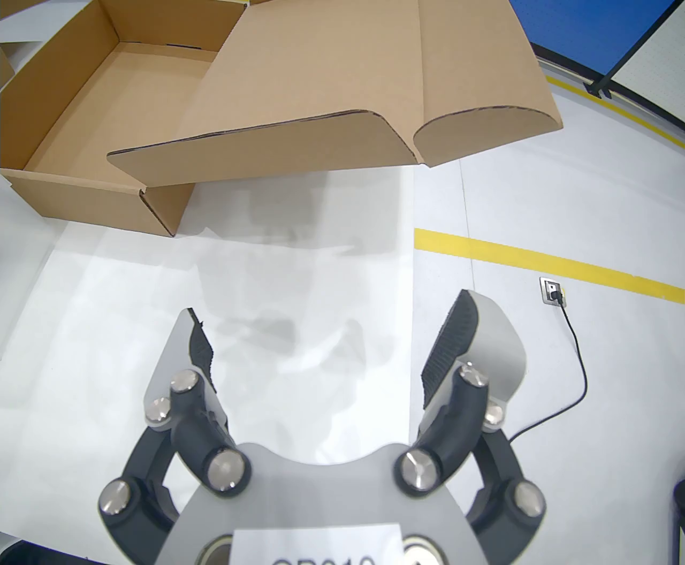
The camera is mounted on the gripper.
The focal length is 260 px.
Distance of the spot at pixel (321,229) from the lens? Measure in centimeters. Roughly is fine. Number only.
28

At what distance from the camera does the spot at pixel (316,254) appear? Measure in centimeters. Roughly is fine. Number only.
27

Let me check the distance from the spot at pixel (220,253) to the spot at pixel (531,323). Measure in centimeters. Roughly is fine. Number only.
105

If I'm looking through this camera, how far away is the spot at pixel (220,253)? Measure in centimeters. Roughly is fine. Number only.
26

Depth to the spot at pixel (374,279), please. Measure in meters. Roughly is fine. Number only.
0.27

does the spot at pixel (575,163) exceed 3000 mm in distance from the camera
No

